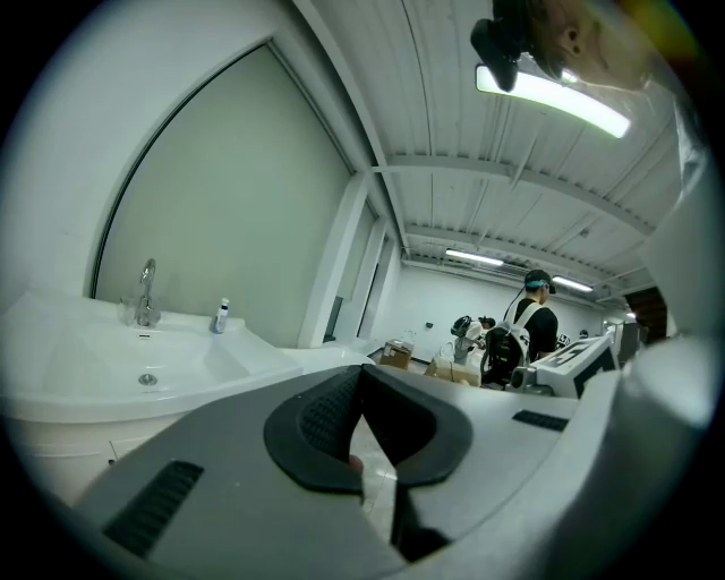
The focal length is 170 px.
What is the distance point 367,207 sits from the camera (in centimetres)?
225.9

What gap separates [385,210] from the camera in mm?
2425

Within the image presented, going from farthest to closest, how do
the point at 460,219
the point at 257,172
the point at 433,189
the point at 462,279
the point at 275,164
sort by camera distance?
the point at 462,279 > the point at 460,219 > the point at 433,189 > the point at 275,164 > the point at 257,172

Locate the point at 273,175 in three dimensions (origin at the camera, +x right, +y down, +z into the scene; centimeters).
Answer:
(-55.5, -72.4, 92.3)

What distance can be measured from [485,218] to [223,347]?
314.8cm

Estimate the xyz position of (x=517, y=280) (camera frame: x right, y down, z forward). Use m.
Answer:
(3.430, -0.135, 2.937)

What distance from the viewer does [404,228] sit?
307.5cm

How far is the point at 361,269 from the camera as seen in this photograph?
245.7cm

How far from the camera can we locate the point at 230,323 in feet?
2.46

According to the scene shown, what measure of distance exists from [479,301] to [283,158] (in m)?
4.34

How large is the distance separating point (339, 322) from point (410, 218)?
2156 mm

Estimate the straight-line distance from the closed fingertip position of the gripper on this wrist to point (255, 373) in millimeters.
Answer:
540

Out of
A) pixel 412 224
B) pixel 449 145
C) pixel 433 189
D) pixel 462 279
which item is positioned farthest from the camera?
pixel 462 279

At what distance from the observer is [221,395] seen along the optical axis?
31.7cm

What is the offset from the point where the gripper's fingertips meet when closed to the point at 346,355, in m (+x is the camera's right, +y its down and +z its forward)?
(-0.147, 0.665, 1.599)

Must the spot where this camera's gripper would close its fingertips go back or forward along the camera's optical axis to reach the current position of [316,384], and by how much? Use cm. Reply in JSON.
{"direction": "back", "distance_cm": 2.4}

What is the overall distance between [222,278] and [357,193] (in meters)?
1.48

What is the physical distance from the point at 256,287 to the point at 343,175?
4.633 ft

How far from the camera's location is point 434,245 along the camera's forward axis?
3.35 meters

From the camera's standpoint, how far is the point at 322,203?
142.8 centimetres

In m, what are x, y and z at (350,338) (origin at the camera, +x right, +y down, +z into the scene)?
(-0.123, 0.726, 2.337)

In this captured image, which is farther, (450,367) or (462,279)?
(462,279)

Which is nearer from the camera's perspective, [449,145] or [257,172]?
[257,172]

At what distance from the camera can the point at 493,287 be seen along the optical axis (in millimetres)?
3429

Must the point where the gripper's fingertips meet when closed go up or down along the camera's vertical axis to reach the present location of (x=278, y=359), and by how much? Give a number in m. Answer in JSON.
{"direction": "down", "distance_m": 0.241}

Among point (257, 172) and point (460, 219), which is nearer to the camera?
point (257, 172)

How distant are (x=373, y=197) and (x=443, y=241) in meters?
1.66
